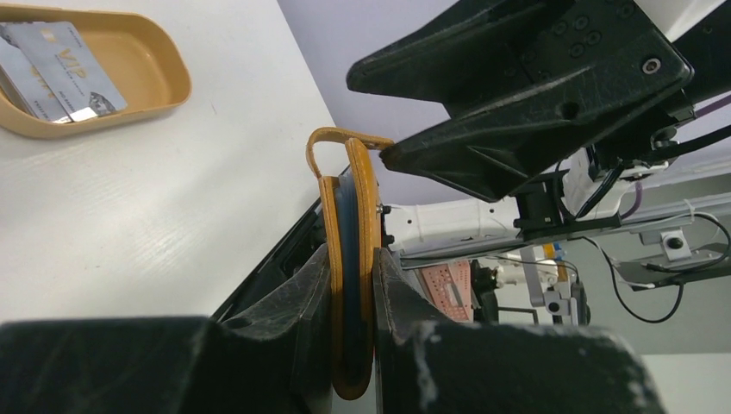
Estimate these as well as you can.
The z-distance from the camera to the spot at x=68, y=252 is 33.4 cm.
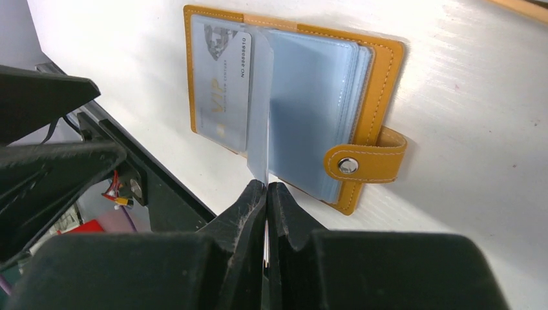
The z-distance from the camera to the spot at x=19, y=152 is 12.8 cm.
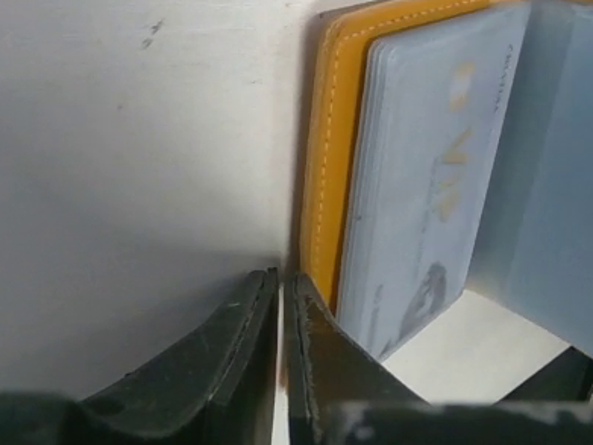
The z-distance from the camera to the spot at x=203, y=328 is 10.5 cm.
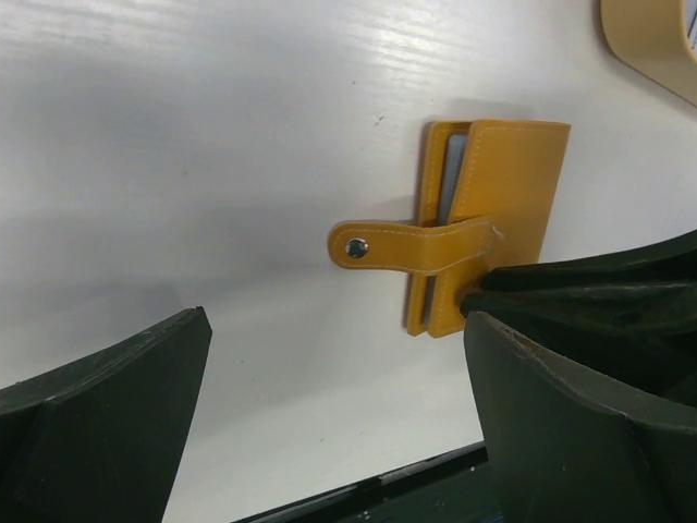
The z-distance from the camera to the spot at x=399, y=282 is 22.7 cm.
